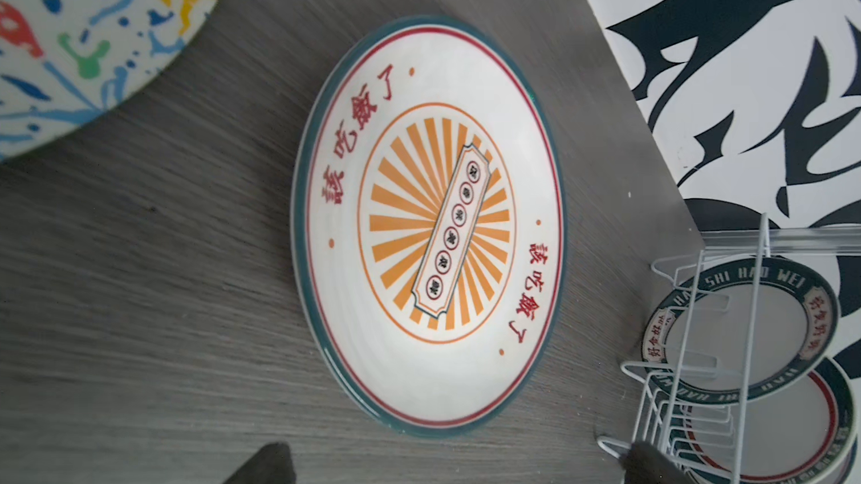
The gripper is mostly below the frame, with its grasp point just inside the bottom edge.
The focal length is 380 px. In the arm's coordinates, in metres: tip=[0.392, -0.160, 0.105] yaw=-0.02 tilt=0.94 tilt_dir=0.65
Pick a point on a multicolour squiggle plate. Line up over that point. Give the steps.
Multicolour squiggle plate: at (41, 15)
Spot straight below the gripper: (283, 391)
Gap right in the picture ≈ -0.072 m
Gap up in the picture ≈ 0.111 m
Picture right, in the arm's axes = (cos(yaw), sin(yaw)) = (cos(-0.02), sin(-0.02)) = (1.000, -0.020)
Picture up, in the arm's axes = (-sin(yaw), cos(yaw)) = (0.020, 1.000)
Move = gap right × picture right + gap up × picture up = -0.072 × (1.000, -0.020) + 0.111 × (0.020, 1.000) = (-0.070, 0.112) m
Target = tip + move = (0.392, -0.160) + (-0.070, 0.112) = (0.322, -0.048) m
Distance to move = √((-0.070)² + 0.112²) = 0.132 m
Lined up before the move (within 0.02 m)? 0.132 ≥ 0.02, so no
